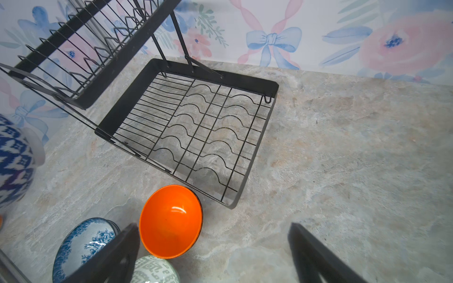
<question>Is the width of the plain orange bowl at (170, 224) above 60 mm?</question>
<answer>yes</answer>
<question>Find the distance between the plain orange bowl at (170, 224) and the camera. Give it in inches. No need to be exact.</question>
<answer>The depth is 12 in.</answer>
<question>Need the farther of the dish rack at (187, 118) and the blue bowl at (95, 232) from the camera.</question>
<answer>That would be the dish rack.</answer>
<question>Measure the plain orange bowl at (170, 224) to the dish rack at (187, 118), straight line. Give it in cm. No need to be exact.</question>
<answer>26 cm</answer>
